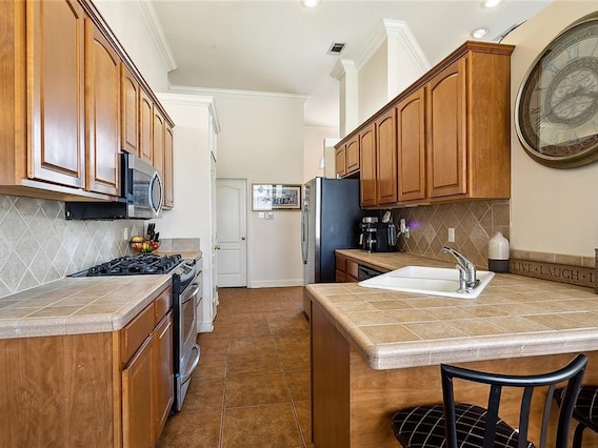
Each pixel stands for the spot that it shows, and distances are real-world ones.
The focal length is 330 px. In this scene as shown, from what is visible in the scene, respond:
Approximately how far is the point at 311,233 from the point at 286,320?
111 cm

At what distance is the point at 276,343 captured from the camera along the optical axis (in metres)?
3.28

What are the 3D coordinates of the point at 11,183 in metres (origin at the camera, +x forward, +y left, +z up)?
(1.17, 1.01, 0.14)

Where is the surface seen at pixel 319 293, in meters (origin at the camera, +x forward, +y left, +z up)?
(1.45, -0.09, -0.31)

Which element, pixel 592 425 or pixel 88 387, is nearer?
pixel 592 425

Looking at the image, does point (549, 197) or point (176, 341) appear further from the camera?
point (176, 341)

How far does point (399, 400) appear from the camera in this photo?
3.69 feet

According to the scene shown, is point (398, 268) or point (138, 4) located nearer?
point (398, 268)

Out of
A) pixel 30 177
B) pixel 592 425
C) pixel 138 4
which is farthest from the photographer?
pixel 138 4

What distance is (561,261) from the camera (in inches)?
66.6

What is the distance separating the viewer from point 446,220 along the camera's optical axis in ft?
8.92

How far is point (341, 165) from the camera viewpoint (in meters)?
4.35

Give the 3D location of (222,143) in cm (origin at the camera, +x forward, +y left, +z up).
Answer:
(585, 135, 144)

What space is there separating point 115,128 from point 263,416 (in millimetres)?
2021

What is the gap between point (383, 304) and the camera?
125cm

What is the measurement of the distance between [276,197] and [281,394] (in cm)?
399

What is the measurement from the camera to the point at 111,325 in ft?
4.04

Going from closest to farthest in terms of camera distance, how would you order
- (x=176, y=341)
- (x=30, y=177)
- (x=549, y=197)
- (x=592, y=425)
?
(x=592, y=425)
(x=30, y=177)
(x=549, y=197)
(x=176, y=341)

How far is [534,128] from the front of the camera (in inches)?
71.5

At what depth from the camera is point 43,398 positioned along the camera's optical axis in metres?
1.20

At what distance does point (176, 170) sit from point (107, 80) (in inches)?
69.4

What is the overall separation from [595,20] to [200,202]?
3.34 metres

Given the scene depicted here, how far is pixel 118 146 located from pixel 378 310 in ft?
6.02
